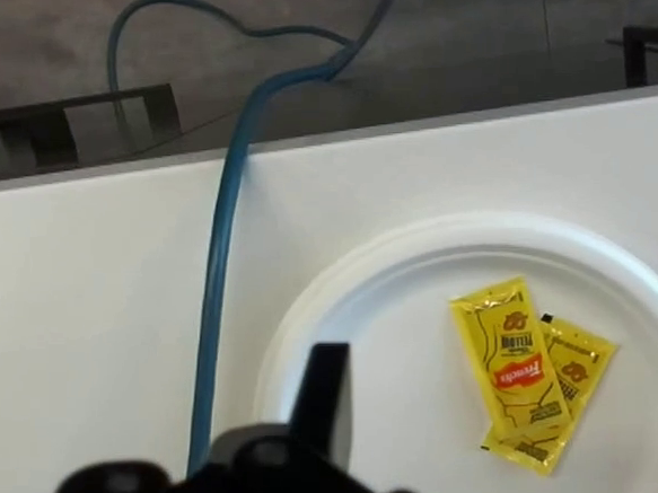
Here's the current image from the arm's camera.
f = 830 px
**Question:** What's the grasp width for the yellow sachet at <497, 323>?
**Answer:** Around 3.7 centimeters.

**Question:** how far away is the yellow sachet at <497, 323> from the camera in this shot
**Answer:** Around 39.8 centimeters.

